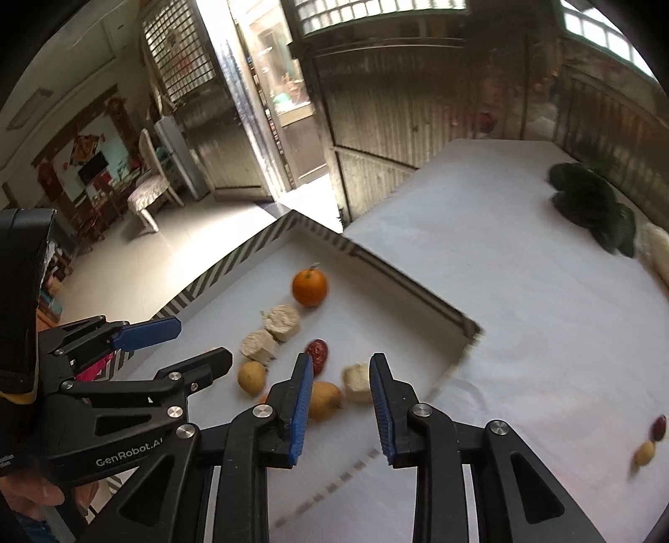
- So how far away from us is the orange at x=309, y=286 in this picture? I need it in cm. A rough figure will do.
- 21 centimetres
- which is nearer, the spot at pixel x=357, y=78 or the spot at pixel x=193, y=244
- the spot at pixel x=357, y=78
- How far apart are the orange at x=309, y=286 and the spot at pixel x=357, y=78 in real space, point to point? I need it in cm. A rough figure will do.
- 79 centimetres
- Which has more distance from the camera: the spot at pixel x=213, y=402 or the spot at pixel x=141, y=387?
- the spot at pixel x=213, y=402
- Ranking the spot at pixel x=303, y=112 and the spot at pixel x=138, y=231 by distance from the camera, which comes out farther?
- the spot at pixel x=138, y=231
